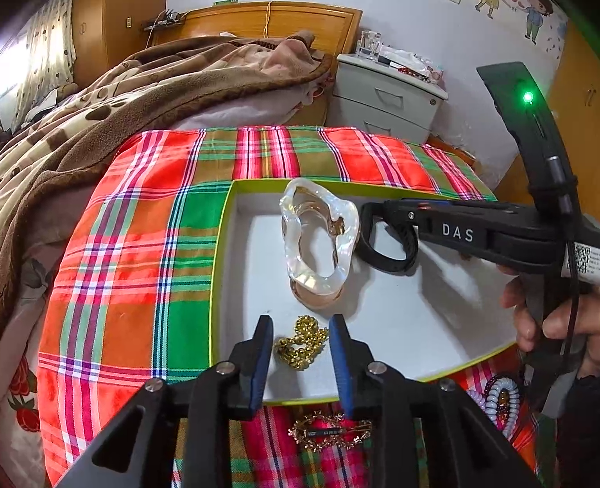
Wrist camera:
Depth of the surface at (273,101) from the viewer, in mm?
~511mm
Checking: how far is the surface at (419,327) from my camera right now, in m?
~0.149m
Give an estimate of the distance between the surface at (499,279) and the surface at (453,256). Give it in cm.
~7.2cm
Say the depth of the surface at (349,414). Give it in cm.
~6.2cm
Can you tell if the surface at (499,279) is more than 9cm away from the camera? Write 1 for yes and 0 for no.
1
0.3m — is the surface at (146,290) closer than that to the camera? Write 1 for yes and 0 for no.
1
